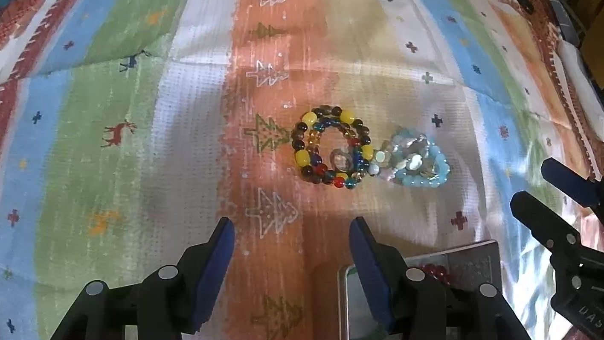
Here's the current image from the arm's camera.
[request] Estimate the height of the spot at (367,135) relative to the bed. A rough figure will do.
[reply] 0.00 m.
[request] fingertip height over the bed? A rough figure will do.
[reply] 0.07 m.
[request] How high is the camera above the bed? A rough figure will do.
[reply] 0.20 m.
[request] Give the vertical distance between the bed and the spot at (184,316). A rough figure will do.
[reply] 0.12 m.
